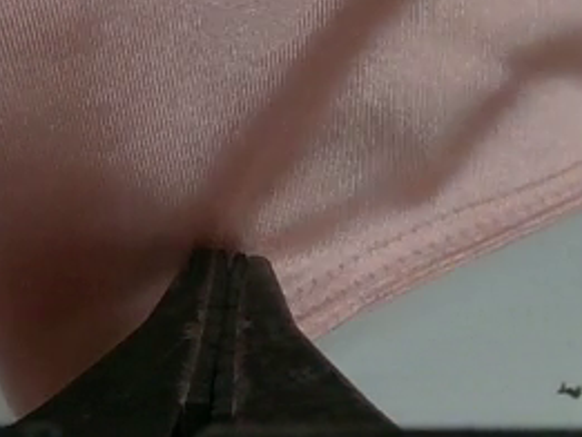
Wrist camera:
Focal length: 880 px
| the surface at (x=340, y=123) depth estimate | 147 mm |
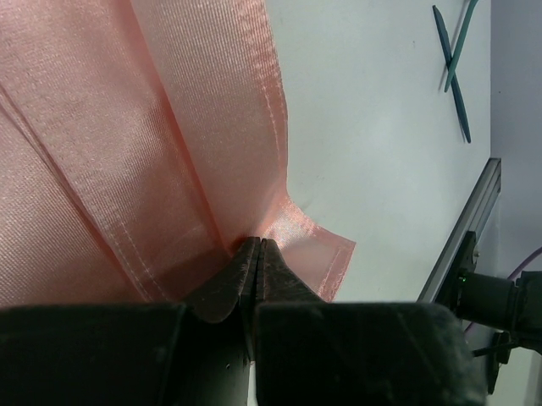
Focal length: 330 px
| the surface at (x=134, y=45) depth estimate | 102 mm |
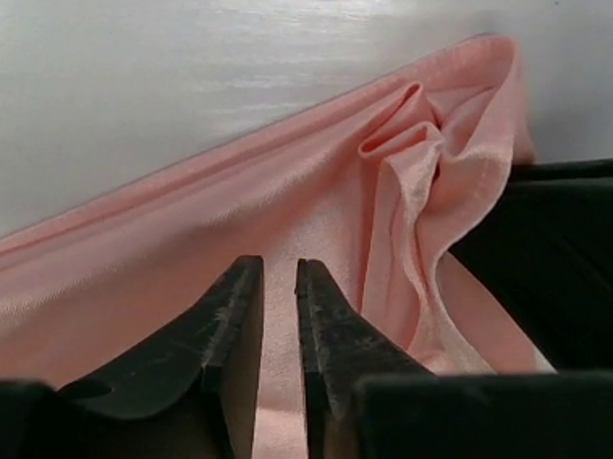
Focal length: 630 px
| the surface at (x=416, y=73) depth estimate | 178 mm |
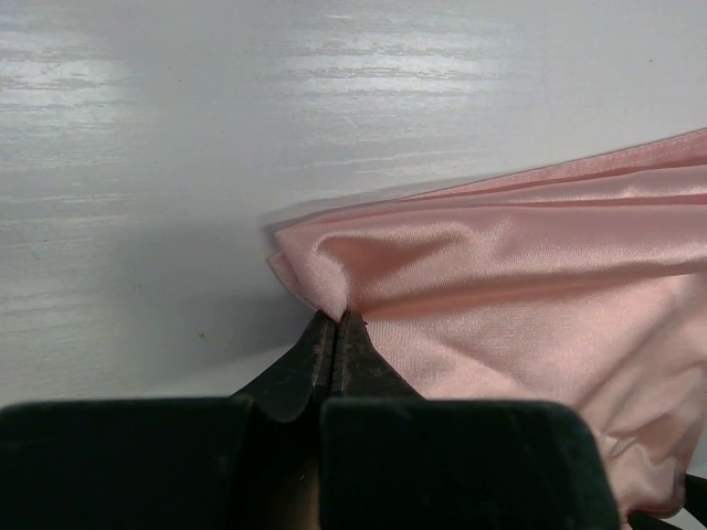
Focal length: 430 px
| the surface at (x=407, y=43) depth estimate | 125 mm |
